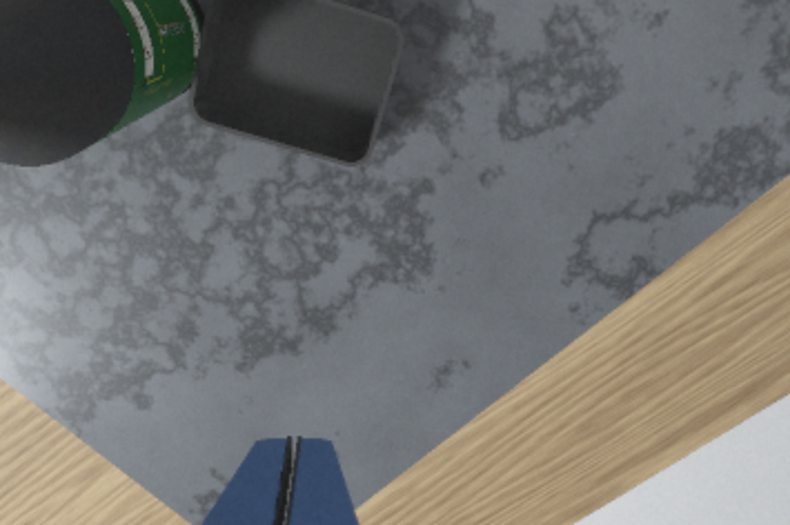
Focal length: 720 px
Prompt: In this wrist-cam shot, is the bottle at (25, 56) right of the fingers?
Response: nope

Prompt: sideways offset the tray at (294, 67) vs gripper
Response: The horizontal offset in the image from the tool tip to the tray at (294, 67) is 2.3cm left.

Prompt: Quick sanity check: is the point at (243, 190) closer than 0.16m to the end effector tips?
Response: nope

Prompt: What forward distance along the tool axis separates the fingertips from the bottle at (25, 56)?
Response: In the gripper's forward direction, the gap from the tips to the bottle at (25, 56) measures 12.2cm.

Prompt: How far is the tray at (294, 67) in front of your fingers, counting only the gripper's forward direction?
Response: In the gripper's forward direction, the gap from the tips to the tray at (294, 67) measures 28.6cm.

